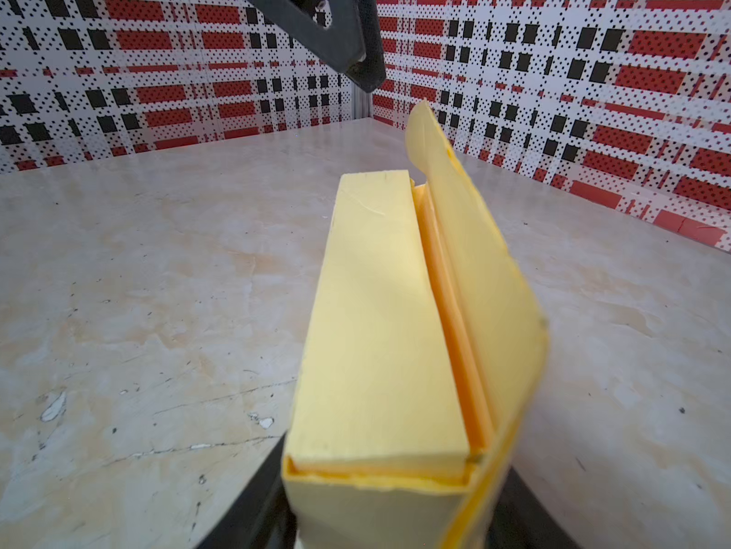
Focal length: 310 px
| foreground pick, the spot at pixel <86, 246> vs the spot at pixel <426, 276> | the spot at pixel <426, 276> |
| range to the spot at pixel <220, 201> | 0.375 m |
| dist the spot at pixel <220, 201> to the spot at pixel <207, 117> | 0.289 m |
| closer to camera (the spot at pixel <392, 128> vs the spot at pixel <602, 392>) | the spot at pixel <602, 392> |
